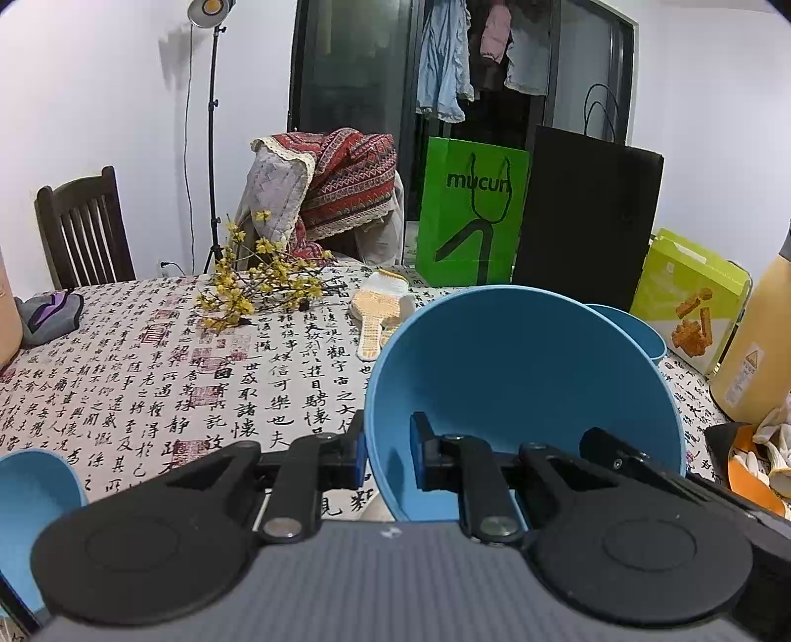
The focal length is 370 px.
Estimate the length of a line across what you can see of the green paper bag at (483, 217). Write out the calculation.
True size ≈ 19.9 cm
Edges: (420, 209), (522, 222)
Size in pixels = sqrt((522 - 420)^2 + (222 - 209)^2) = 103 px
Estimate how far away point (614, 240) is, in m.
0.601
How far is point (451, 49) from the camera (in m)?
2.113
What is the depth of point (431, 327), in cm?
18.1
